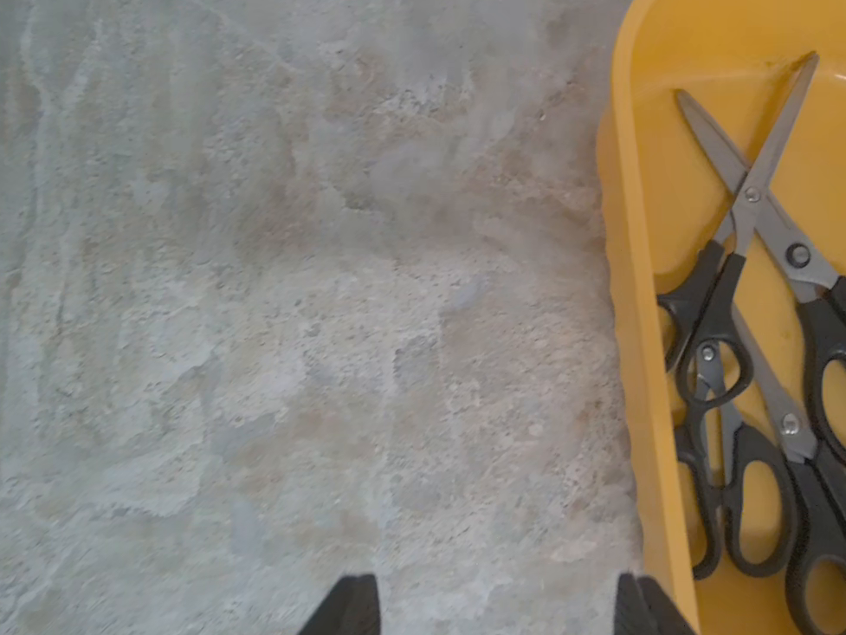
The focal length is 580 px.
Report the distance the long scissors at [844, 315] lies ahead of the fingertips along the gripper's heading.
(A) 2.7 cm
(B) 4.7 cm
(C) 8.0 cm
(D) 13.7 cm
D
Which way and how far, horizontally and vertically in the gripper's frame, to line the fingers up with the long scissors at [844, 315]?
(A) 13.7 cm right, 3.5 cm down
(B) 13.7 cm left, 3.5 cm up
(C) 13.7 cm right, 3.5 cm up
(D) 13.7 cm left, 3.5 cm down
A
